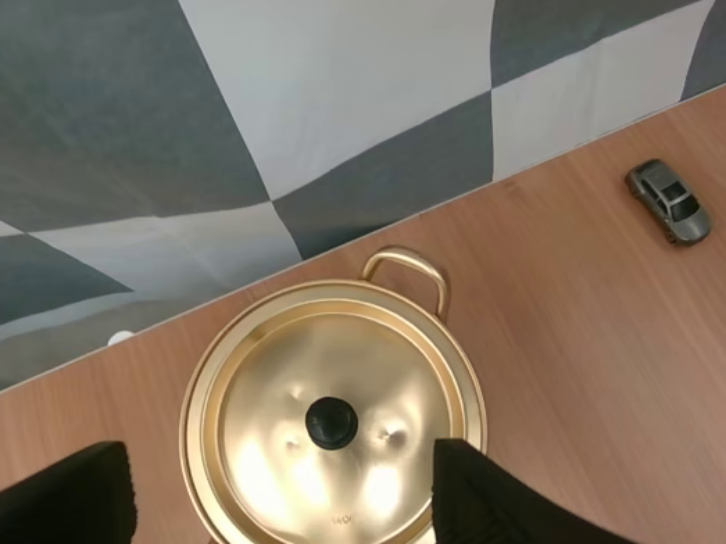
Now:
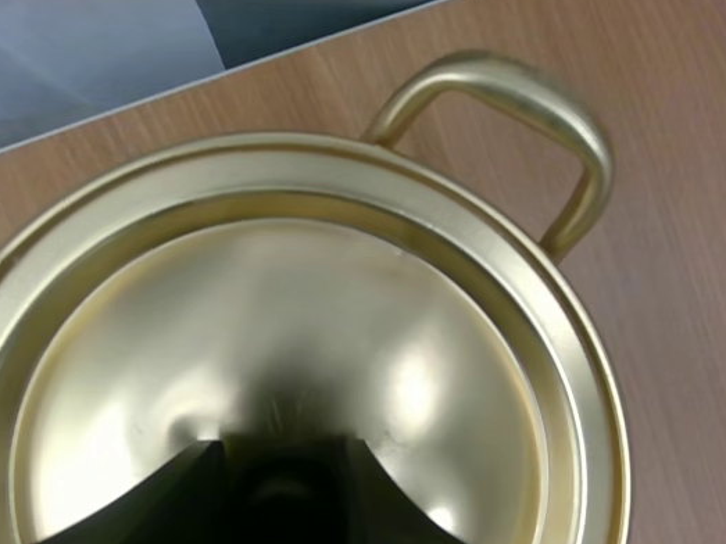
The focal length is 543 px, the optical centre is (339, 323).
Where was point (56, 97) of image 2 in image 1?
[223, 281]
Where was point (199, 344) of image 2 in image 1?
[295, 364]
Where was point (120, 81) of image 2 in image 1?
[254, 270]
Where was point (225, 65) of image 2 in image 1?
[303, 258]
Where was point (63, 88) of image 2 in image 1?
[227, 276]
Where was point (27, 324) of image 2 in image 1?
[228, 357]
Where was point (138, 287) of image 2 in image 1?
[270, 343]
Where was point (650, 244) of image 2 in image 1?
[531, 322]
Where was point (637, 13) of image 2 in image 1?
[503, 212]
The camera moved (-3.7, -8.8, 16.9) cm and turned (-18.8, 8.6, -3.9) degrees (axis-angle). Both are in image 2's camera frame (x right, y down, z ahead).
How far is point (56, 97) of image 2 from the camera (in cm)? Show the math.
In image 1: (223, 281)
Lens distortion: small
With the camera's turn undone = (223, 281) rotated by (18.8, -8.6, 3.9) degrees = (129, 71)
Disparity in x = 129 - 56 = 73 px
Pixels from centre = 129 - 339 = -210 px
Depth = (focal length × move right - pixels from centre × move ahead) / disparity = (543 × (-3.7) - (-210) × 16.9) / 73 = (-2009.1 - (-3549)) / 73 = 1539.9 / 73 = 21.1 cm
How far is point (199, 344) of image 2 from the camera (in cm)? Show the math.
In image 1: (295, 364)
Lens distortion: small
With the camera's turn undone = (295, 364) rotated by (18.8, -8.6, 3.9) degrees = (211, 175)
Disparity in y = 175 - 344 = -169 px
Pixels from centre = 175 - 323 = -148 px
Depth = (focal length × move down - pixels from centre × move ahead) / disparity = (543 × (-8.8) - (-148) × 16.9) / (-169) = (-4778.4 - (-2501.2)) / (-169) = -2277.2 / (-169) = 13.5 cm
